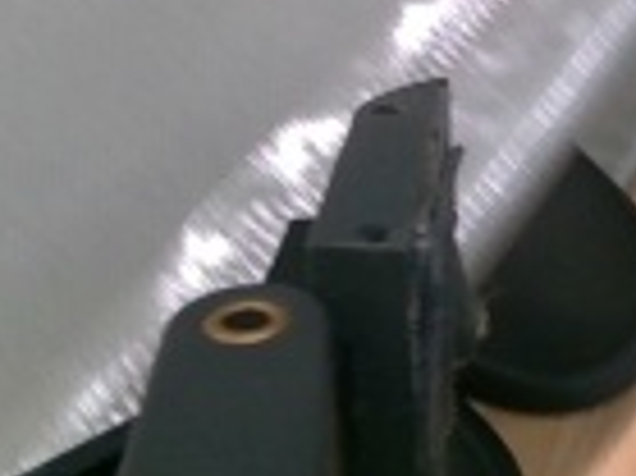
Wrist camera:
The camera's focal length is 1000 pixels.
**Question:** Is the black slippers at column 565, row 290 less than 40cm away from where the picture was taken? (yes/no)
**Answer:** yes

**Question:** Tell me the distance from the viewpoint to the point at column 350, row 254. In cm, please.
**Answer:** 8

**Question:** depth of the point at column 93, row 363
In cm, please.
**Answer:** 14

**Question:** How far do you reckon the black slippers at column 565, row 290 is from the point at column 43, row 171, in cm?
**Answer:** 19

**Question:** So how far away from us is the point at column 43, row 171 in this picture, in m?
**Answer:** 0.15

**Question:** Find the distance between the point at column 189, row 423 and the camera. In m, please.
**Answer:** 0.07

